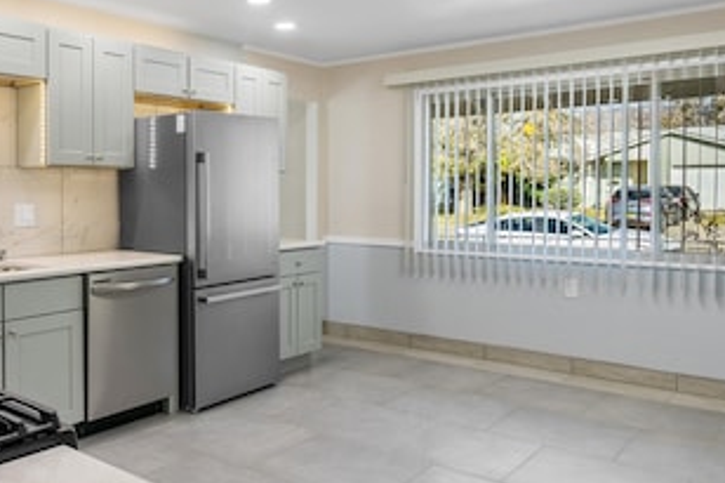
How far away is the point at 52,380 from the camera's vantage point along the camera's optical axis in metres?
3.46

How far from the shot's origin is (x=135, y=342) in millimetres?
3902

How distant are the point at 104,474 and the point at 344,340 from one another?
551 cm

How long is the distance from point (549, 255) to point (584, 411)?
124 cm

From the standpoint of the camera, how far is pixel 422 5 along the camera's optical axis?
4.70 meters

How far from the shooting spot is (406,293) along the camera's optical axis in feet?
20.3

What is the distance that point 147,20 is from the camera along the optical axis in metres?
4.66

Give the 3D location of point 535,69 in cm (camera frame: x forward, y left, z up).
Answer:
(555, -119, 124)

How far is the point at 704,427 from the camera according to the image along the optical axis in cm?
457

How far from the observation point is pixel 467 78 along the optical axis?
5832mm

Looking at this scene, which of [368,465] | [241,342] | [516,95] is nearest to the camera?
[368,465]

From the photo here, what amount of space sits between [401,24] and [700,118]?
195 cm

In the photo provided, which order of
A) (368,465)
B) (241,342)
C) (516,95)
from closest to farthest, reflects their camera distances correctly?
(368,465), (241,342), (516,95)

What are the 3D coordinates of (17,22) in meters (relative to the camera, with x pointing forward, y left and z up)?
(3.49, 1.79, 1.14)

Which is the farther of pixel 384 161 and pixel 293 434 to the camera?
pixel 384 161

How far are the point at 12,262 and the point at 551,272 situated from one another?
3.72 metres

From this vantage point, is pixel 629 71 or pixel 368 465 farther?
pixel 629 71

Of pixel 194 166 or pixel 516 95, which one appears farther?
pixel 516 95

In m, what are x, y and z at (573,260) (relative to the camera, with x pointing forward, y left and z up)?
(5.51, -1.40, -0.11)

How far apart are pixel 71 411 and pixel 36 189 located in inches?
52.0

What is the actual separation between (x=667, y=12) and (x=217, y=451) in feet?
13.0

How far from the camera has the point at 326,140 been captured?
6545 millimetres

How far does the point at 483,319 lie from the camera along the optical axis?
5.89 m
